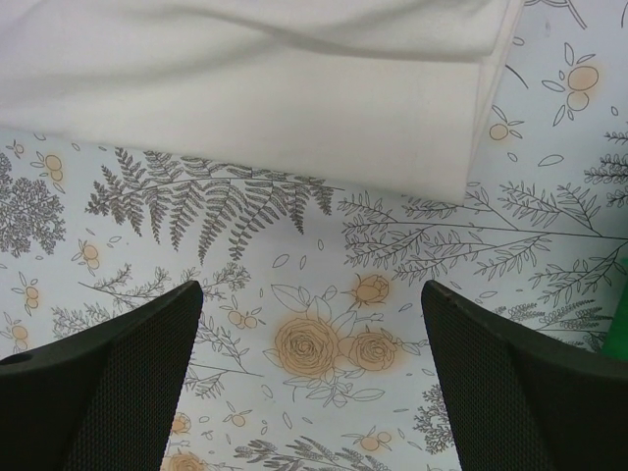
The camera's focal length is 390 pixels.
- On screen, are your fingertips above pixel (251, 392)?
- yep
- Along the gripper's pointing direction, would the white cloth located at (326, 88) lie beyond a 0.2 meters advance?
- nope
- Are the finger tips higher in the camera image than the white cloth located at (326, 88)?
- nope
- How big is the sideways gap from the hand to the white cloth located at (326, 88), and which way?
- 0.007 meters to the right
